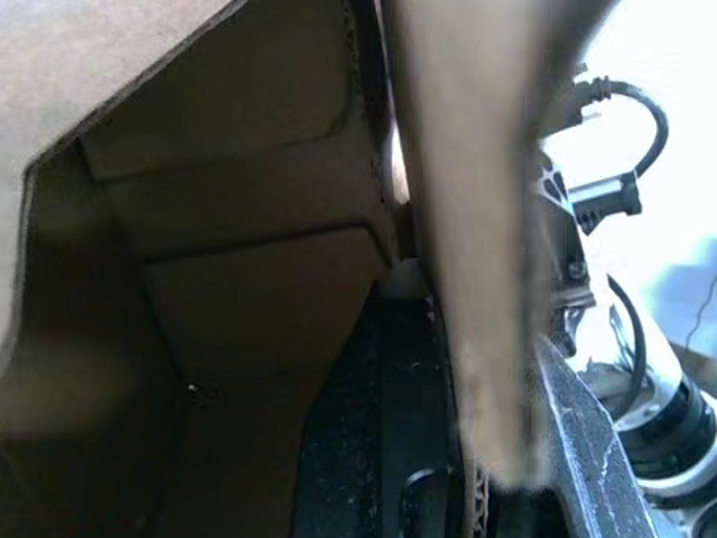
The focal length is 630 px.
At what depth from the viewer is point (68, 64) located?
0.053 m

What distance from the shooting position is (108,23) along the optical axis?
2.12 inches

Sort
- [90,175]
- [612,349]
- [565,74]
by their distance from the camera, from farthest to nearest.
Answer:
1. [612,349]
2. [90,175]
3. [565,74]

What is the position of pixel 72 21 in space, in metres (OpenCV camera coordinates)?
(-0.025, -0.021, 0.054)

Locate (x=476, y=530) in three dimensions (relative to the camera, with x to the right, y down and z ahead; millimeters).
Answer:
(12, 26, 64)

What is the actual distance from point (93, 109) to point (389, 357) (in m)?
0.040

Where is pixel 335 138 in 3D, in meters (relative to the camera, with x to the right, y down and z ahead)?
(-0.005, -0.026, 0.125)

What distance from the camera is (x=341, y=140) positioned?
126 mm

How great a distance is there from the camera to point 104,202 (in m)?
0.140

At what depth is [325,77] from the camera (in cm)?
11.1

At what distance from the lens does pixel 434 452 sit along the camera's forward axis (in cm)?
6.5

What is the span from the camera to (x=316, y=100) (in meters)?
0.116

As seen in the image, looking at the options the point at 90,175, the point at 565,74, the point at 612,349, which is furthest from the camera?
the point at 612,349

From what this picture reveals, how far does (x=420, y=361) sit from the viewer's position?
0.071 meters

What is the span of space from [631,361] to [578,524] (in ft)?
0.839

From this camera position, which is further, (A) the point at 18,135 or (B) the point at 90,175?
(B) the point at 90,175

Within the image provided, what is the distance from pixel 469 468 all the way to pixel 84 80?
2.02 inches

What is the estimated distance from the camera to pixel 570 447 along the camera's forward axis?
6.2 cm

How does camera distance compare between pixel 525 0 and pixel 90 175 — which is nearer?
pixel 525 0

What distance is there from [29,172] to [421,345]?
4.4cm

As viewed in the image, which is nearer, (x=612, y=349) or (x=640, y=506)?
(x=640, y=506)

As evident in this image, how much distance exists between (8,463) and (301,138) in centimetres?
7.8
